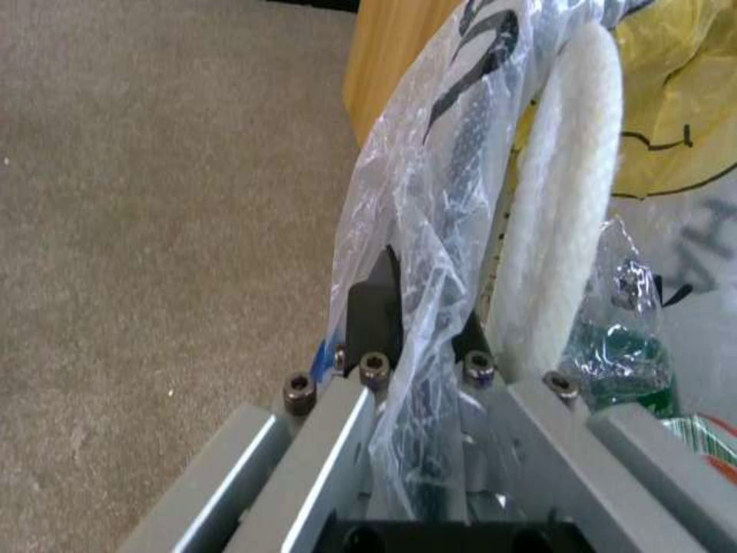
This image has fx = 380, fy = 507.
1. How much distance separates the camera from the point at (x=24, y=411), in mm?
331
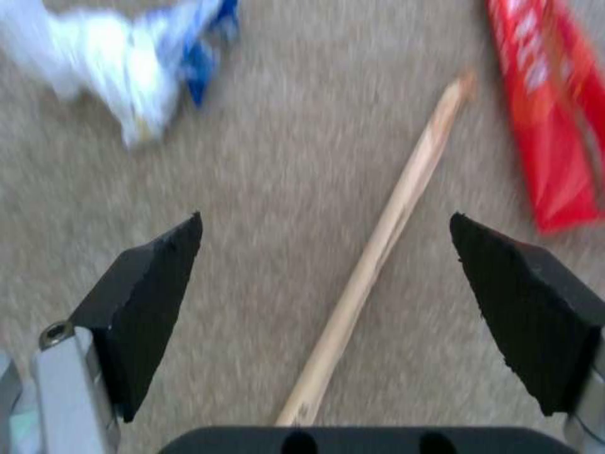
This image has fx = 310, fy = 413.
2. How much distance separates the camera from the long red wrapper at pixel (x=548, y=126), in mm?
173
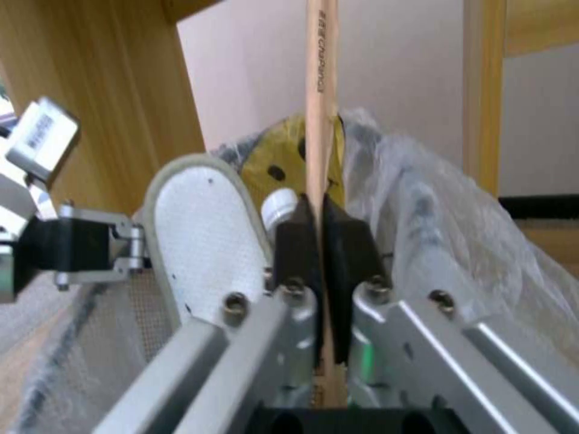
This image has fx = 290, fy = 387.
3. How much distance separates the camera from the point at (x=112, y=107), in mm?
578
